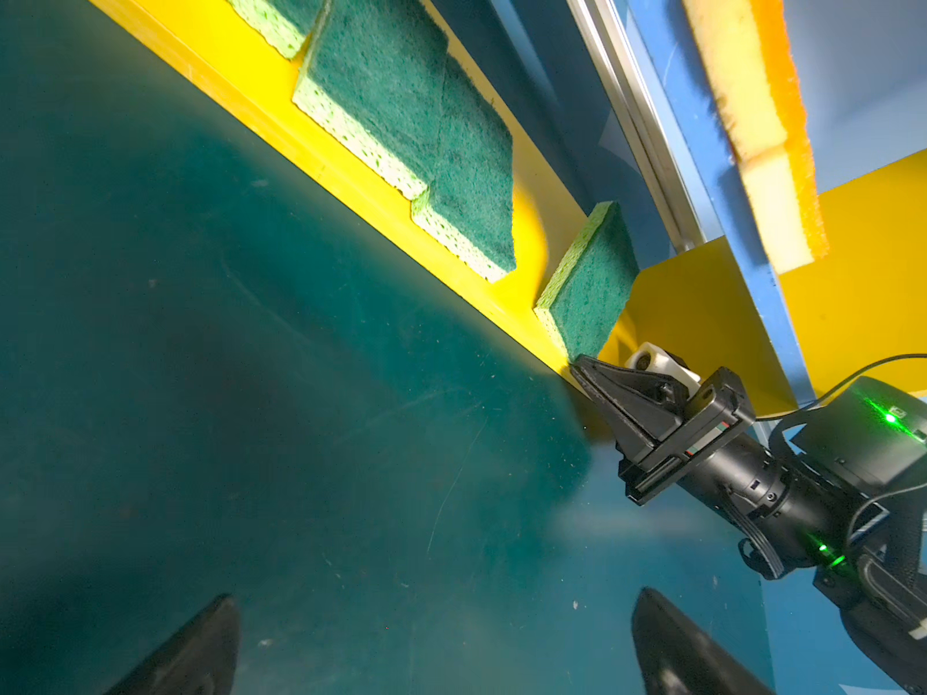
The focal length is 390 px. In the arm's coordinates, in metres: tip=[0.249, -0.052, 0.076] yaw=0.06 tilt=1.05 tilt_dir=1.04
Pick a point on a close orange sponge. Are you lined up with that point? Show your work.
Close orange sponge: at (740, 30)
Where the gripper would land if it went straight down: (298, 587)
Offset right in the picture ≈ 0.048 m
Offset up in the picture ≈ 0.149 m
Picture right, in the arm's axes = (cos(yaw), sin(yaw)) = (cos(0.06), sin(0.06)) = (0.998, 0.060)
Picture up, in the arm's axes = (-sin(yaw), cos(yaw)) = (-0.060, 0.998)
Move = offset right × picture right + offset up × picture up = 0.048 × (0.998, 0.060) + 0.149 × (-0.060, 0.998) = (0.039, 0.152) m
New position = tip + move = (0.249, -0.052) + (0.039, 0.152) = (0.288, 0.100) m
Distance to move = √(0.039² + 0.152²) = 0.157 m
Lined up (within 0.02 m)? 0.157 ≥ 0.02, so no
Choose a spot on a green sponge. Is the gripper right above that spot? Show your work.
Green sponge: at (585, 295)
Where the gripper would land if it went straight down: (298, 587)
Offset right in the picture ≈ 0.190 m
Offset up in the picture ≈ 0.175 m
Picture right, in the arm's axes = (cos(yaw), sin(yaw)) = (cos(0.06), sin(0.06)) = (0.998, 0.060)
Picture up, in the arm's axes = (-sin(yaw), cos(yaw)) = (-0.060, 0.998)
Move = offset right × picture right + offset up × picture up = 0.190 × (0.998, 0.060) + 0.175 × (-0.060, 0.998) = (0.179, 0.186) m
New position = tip + move = (0.249, -0.052) + (0.179, 0.186) = (0.428, 0.134) m
Distance to move = √(0.179² + 0.186²) = 0.258 m
Lined up (within 0.02 m)? 0.258 ≥ 0.02, so no
